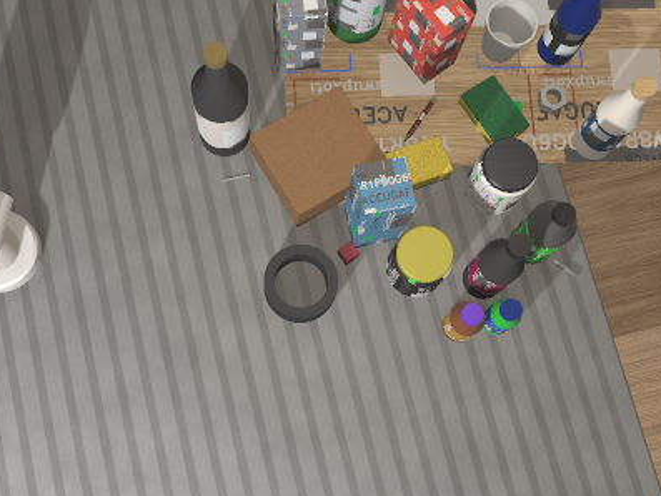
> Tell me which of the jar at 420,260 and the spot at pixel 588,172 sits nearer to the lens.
The jar at 420,260.
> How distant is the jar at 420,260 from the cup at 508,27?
1.4 ft.
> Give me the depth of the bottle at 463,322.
4.5 ft.
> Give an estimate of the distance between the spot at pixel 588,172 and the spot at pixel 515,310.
3.7 ft.
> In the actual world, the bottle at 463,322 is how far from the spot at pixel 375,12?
1.5 ft.
